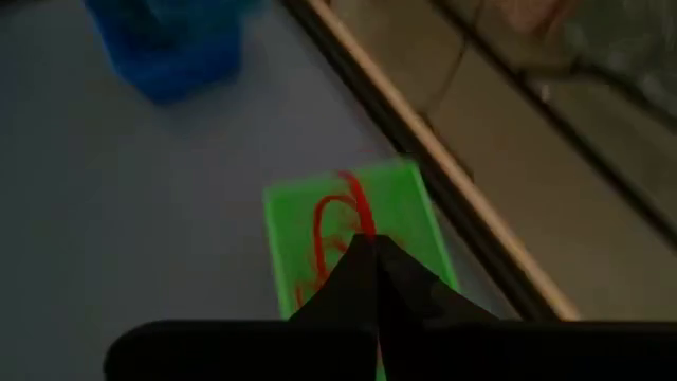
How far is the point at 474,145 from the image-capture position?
1.305 metres

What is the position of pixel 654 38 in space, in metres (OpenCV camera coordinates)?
(1.074, -0.526, 1.170)

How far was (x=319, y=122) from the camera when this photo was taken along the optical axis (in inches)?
13.12

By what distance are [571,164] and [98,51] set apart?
146.2 cm

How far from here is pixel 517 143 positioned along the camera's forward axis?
1.318 metres

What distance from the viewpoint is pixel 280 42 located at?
0.370 metres

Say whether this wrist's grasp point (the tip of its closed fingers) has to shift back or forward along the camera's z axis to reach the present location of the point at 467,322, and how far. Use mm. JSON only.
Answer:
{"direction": "back", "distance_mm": 52}

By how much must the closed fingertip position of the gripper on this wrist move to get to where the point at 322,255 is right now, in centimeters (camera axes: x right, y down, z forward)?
(-2.6, 3.2, 16.7)

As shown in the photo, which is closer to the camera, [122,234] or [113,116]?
[122,234]

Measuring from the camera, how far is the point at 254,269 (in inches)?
10.89

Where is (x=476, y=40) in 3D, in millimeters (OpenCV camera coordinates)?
(604, -675, 1523)

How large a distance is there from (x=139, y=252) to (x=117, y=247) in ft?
0.061

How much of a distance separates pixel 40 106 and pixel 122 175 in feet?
0.385

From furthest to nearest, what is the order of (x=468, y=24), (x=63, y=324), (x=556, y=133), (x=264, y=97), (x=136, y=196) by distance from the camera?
1. (x=468, y=24)
2. (x=556, y=133)
3. (x=264, y=97)
4. (x=136, y=196)
5. (x=63, y=324)

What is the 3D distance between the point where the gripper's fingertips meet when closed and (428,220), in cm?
13.8

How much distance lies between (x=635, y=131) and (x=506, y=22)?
709 mm

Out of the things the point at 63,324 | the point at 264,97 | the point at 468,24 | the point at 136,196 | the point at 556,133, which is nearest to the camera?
the point at 63,324

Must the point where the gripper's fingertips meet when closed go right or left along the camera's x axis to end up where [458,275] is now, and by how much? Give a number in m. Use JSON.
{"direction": "right", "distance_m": 0.085}

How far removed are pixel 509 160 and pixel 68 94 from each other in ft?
4.299

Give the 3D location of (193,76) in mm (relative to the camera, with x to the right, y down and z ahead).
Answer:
(-138, -108, 319)

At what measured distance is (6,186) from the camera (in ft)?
0.966

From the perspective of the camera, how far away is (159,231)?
0.285m

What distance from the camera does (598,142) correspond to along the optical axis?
1335mm

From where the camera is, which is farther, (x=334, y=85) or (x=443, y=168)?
(x=334, y=85)

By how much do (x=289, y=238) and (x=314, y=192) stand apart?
0.143 ft

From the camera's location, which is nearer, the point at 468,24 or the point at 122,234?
the point at 122,234

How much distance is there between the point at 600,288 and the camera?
1112mm
